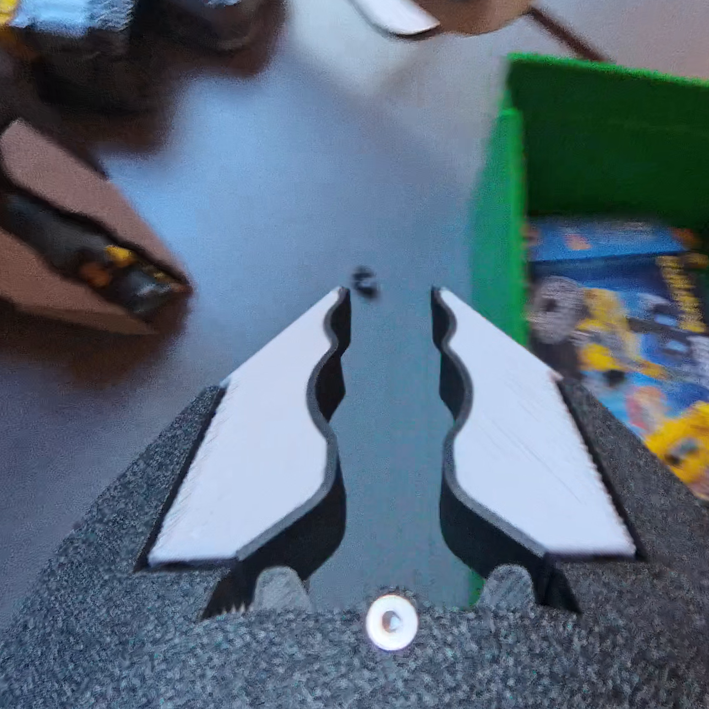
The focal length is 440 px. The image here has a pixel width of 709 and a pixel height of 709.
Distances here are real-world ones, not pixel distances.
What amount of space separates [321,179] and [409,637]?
0.29 meters

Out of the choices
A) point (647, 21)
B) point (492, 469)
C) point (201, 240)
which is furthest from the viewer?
point (647, 21)

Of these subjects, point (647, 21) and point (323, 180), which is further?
point (647, 21)

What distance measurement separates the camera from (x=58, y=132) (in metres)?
0.21

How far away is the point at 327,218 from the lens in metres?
0.29

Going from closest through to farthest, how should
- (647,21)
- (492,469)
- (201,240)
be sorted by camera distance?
(492,469), (201,240), (647,21)

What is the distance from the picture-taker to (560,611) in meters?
0.06

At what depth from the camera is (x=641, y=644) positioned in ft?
0.17

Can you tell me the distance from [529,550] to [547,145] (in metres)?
0.24

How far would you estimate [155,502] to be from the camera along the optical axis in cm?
7.3

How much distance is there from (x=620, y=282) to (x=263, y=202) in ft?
0.75

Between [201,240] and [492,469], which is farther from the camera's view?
[201,240]

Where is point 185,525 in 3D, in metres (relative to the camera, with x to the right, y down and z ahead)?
(-0.025, 0.025, 0.070)

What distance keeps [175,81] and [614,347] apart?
0.33m

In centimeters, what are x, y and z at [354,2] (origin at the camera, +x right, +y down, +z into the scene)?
(0.1, -27.5, 33.6)

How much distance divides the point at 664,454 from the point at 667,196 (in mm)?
162

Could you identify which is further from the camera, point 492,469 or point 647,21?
point 647,21

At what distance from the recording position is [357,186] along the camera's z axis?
0.969ft

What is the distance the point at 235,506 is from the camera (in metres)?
0.07

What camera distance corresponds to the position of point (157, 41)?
31.5cm

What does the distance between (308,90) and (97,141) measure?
0.14 metres

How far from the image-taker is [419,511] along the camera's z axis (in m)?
0.24

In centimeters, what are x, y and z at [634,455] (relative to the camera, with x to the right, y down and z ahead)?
(5.0, 1.8, 7.5)
